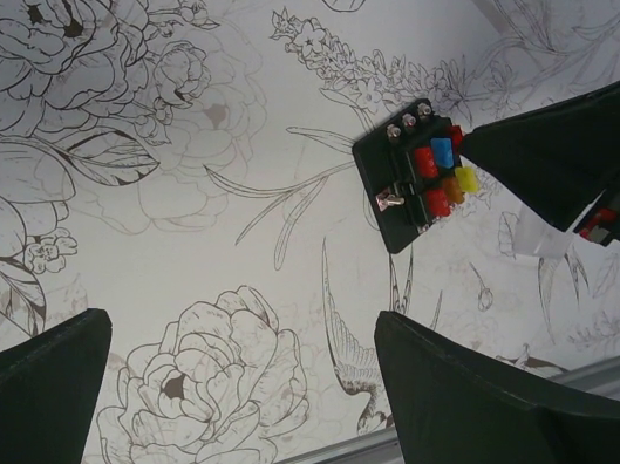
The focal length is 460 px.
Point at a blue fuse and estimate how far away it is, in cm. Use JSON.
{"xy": [442, 150], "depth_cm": 28.8}
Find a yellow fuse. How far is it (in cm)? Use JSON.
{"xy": [465, 175], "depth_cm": 30.4}
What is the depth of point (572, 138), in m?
0.238
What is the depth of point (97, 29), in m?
0.207
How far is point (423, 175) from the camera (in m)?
0.291
